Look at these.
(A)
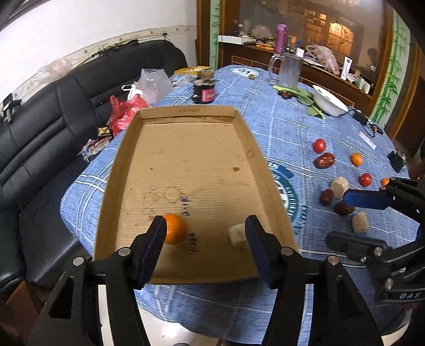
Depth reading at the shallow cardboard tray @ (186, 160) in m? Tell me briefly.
Roughly 0.26 meters from the viewpoint.
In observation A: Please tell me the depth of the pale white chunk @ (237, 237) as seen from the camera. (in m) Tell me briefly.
0.16 meters from the camera.
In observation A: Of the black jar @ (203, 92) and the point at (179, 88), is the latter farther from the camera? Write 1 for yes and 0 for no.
1
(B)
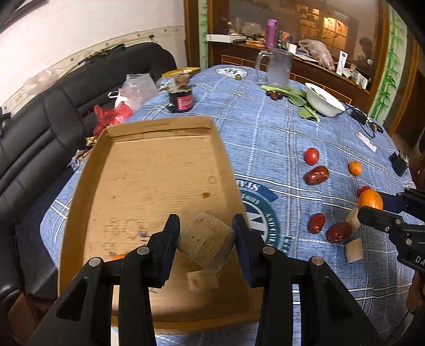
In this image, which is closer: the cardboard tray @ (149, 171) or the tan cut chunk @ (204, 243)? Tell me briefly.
Looks like the tan cut chunk.
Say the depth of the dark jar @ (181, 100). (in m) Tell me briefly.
Approximately 0.35 meters.
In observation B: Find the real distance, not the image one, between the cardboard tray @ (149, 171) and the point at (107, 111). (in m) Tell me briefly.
Looks like 0.64 meters.
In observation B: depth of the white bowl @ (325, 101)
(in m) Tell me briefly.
0.36 meters, roughly.
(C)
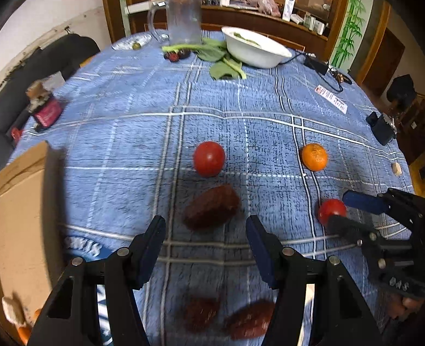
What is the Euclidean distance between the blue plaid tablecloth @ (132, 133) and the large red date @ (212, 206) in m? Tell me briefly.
Approximately 0.13 meters.
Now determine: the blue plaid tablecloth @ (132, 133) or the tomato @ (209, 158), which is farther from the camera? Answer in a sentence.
I'd go with the blue plaid tablecloth.
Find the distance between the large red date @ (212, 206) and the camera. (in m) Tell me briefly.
0.12 meters from the camera.
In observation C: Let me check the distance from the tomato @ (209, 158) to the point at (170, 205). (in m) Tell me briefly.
Around 0.05 meters.
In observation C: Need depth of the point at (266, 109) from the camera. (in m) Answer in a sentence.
I'd estimate 0.22 meters.
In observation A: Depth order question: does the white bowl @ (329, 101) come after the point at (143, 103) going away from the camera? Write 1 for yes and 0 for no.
0
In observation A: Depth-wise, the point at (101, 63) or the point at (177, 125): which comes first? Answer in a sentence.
It looks like the point at (177, 125) is nearer.
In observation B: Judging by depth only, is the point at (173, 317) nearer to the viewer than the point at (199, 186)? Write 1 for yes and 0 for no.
1
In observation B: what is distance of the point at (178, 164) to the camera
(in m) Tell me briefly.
0.26 meters from the camera.
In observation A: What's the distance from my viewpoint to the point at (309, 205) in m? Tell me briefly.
0.22 meters.
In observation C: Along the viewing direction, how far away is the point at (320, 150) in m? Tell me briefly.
0.16 meters from the camera.
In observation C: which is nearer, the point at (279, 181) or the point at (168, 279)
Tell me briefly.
The point at (168, 279), I think.
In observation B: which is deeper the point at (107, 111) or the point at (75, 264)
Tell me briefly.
the point at (107, 111)
